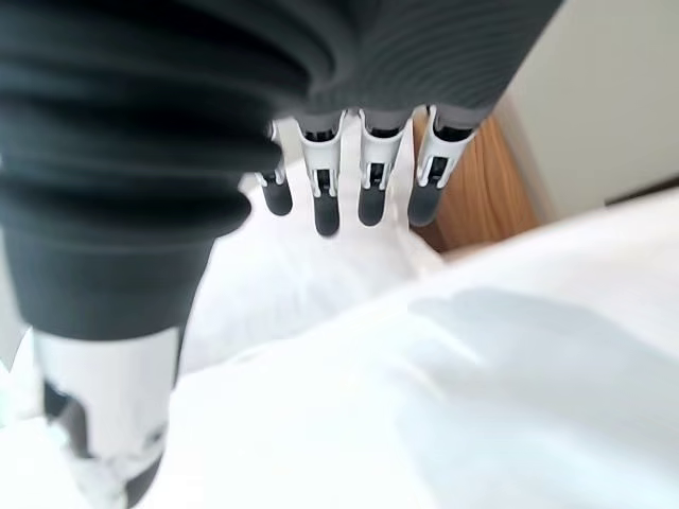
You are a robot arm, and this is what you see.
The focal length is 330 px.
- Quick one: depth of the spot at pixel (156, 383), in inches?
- 3.4 inches
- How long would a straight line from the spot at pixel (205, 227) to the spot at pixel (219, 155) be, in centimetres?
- 1.6 centimetres
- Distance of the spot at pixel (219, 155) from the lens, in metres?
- 0.064 metres
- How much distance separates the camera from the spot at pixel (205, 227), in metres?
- 0.071 metres
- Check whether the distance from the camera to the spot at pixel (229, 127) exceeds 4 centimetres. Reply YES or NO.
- YES
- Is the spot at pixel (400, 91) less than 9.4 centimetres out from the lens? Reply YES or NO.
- YES
